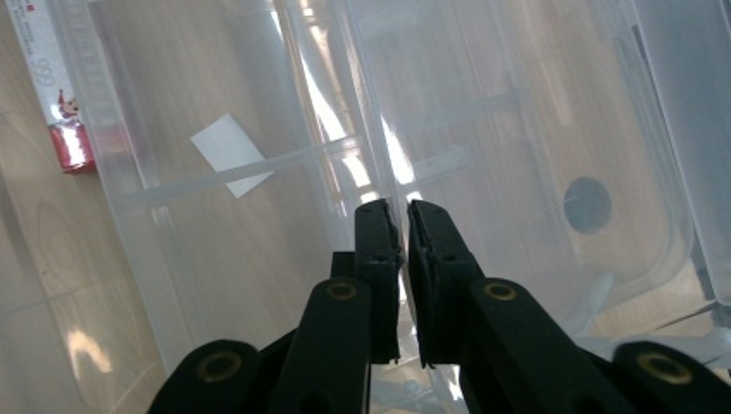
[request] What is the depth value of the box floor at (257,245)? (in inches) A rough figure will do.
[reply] 10
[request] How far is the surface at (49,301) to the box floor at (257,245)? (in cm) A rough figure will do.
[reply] 13
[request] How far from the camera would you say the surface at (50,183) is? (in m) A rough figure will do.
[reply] 0.24
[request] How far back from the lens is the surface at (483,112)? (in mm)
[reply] 293
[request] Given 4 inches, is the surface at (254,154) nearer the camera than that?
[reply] No.
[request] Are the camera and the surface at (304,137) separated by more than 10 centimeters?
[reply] Yes.
